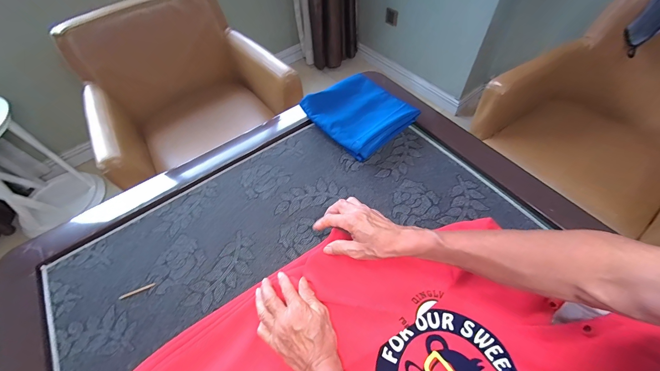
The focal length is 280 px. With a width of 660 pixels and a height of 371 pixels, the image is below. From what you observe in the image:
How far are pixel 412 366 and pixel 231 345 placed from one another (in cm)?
26.3

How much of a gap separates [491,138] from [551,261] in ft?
3.010

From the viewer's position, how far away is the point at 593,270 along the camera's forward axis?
268mm

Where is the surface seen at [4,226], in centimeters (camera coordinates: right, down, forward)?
(-146.1, 18.3, 124.9)

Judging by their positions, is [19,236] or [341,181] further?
[19,236]

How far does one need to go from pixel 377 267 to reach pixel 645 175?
1.117 meters

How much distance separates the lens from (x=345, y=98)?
0.670m

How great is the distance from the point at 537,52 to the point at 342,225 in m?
1.445

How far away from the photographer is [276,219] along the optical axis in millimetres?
540

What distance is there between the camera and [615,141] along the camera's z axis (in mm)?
962

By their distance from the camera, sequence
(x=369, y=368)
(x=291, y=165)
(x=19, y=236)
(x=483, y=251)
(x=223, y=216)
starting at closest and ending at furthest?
1. (x=483, y=251)
2. (x=369, y=368)
3. (x=223, y=216)
4. (x=291, y=165)
5. (x=19, y=236)

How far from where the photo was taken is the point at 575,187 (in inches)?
42.23

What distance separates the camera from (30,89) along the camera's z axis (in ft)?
3.928

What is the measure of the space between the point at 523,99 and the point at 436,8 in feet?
1.944

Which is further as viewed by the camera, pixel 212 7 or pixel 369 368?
pixel 212 7

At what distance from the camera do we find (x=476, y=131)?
1.041 m

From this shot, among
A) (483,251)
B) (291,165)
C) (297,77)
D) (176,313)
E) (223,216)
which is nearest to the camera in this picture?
(483,251)

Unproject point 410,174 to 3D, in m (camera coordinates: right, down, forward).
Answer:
(0.168, -0.022, 0.581)

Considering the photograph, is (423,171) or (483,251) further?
(423,171)

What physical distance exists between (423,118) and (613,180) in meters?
0.888

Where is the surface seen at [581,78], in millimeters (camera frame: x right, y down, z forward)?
(895, -381, 989)

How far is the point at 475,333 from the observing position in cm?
40.3

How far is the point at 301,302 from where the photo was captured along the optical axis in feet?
1.341
